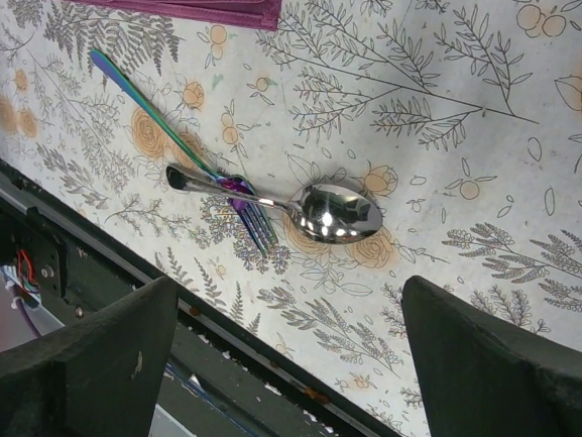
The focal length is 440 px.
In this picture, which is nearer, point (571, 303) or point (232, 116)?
point (571, 303)

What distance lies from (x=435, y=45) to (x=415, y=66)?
0.041ft

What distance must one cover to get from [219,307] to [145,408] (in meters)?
0.23

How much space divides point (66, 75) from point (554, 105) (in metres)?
0.36

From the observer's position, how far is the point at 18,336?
1.972ft

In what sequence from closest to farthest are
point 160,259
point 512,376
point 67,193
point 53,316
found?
point 512,376 < point 160,259 < point 67,193 < point 53,316

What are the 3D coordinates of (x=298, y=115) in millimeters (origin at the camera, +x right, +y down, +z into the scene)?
(4, -59, 254)

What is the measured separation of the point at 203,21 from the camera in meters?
0.27

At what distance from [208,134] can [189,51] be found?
0.176 ft

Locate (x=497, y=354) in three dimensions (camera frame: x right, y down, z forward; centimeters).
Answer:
(3.8, 2.5, 8.0)

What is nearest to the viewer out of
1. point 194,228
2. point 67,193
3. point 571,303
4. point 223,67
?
point 571,303

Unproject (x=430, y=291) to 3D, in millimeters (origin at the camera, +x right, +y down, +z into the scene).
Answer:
(39, 21, 122)

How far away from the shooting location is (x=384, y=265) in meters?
0.25

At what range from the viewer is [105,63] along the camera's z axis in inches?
13.00

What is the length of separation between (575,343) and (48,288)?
1.611ft

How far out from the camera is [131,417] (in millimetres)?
106

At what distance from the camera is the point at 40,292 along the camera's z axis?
0.51 metres

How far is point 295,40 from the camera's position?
0.794 feet

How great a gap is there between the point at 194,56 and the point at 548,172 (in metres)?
0.22

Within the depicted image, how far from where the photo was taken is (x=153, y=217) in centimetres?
35.5

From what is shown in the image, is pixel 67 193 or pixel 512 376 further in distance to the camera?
pixel 67 193

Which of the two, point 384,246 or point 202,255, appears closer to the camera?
point 384,246

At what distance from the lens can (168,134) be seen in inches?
12.07
